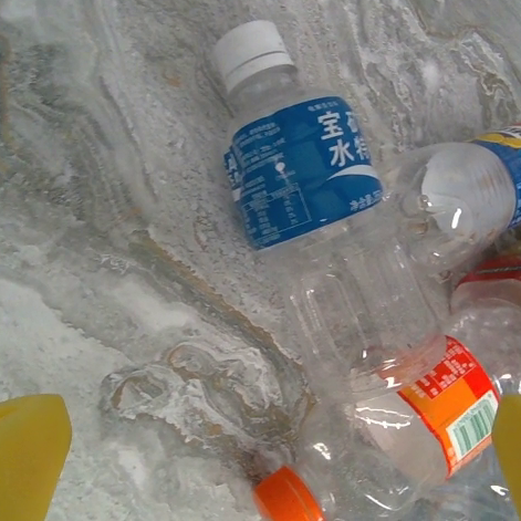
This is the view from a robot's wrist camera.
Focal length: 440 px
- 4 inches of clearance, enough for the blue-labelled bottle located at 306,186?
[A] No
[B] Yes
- [B]
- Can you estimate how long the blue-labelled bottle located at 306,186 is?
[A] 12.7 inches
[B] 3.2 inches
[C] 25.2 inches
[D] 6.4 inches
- [D]
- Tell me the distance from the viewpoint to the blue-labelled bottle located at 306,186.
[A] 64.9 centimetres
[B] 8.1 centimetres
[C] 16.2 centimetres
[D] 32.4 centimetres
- [C]
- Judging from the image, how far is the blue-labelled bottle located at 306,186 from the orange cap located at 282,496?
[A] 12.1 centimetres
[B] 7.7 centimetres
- [A]
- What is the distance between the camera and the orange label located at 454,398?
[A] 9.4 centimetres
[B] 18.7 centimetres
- [B]
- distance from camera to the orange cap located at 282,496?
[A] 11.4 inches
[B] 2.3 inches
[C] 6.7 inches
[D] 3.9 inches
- [C]
